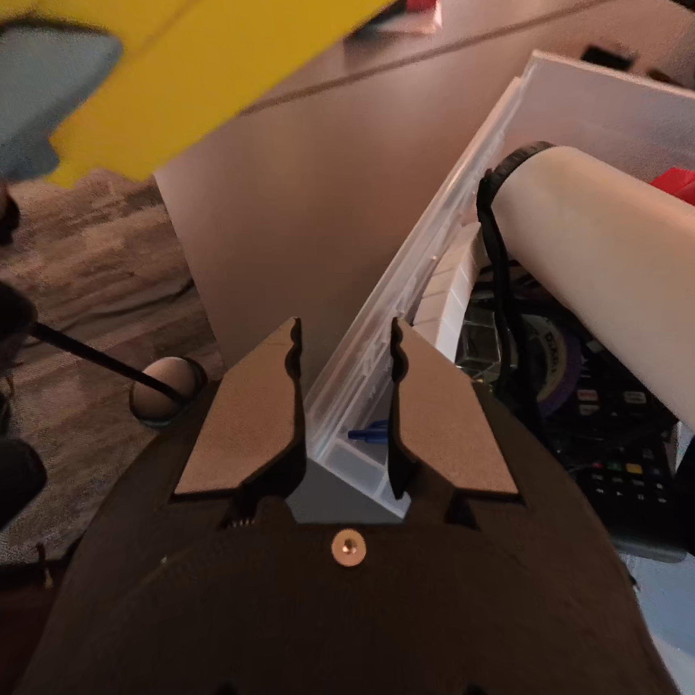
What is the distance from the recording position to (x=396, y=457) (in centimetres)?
7.4

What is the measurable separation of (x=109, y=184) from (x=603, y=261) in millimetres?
1884

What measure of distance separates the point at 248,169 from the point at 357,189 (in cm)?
11.6

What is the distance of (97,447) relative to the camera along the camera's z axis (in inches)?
36.48

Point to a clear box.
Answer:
[376, 346]

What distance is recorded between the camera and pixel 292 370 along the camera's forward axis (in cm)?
10.3

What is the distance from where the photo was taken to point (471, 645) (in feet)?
0.131

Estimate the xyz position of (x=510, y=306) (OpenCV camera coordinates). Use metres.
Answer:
(0.098, -0.025, 0.174)

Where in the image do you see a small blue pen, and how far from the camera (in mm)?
[368, 432], 165 mm

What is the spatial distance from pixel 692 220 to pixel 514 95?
15.5cm

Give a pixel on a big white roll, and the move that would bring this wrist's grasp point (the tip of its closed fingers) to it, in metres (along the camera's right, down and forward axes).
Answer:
(601, 270), offset (0.114, -0.020, -0.022)

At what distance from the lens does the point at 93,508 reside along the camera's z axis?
0.863m

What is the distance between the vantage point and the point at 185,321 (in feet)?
3.564

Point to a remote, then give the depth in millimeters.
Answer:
(624, 462), 151 millimeters

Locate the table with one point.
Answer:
[282,188]

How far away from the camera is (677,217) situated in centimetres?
11.7

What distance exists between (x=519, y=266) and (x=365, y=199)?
161mm

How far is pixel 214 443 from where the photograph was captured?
0.237 feet

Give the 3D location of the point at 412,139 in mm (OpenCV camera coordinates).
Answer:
(70, -225, 315)

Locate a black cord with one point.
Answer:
(496,263)

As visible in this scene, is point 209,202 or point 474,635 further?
point 209,202

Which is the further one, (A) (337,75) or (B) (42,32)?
(A) (337,75)

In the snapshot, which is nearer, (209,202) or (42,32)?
(42,32)
